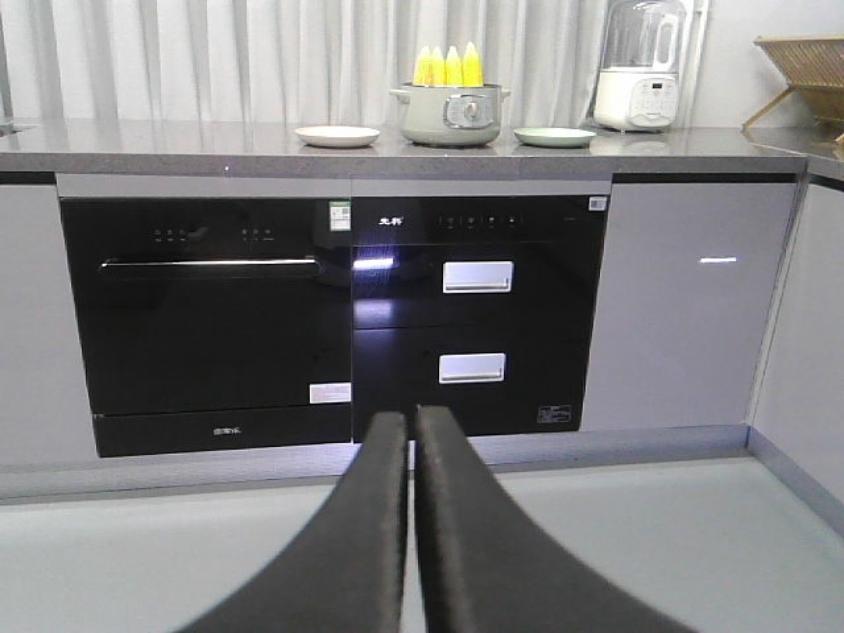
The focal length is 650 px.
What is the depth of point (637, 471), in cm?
172.2
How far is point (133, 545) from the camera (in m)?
1.43
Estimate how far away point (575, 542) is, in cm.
145.8
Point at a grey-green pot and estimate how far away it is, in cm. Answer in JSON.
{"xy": [447, 119], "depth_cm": 145.7}
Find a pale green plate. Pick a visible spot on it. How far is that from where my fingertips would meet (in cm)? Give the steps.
Where the fingertips would meet: pixel (406, 451), depth ≈ 12.0 cm
Pale green plate: pixel (555, 136), depth ≈ 152.4 cm
Forward = object depth - fingertip depth = 152.4 - 12.0 = 140.4 cm
Right of the fingertips ≈ 35.0 cm
Down from the fingertips ≈ -38.5 cm
Total distance = √(forward² + right² + down²) = √(140.4² + 35.0² + (-38.5)²) = 149.7 cm
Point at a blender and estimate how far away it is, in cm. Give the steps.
Position in the image: (640, 65)
Edge pixels: (602, 59), (680, 69)
Span in the image = √((680 - 602)² + (69 - 59)²) = 79 px
Physical span ≈ 23.1 cm
Depth = focal length · physical span / span in the image = 650 · 23.1 / 79 = 190.1 cm
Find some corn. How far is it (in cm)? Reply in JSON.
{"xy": [439, 65], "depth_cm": 159.3}
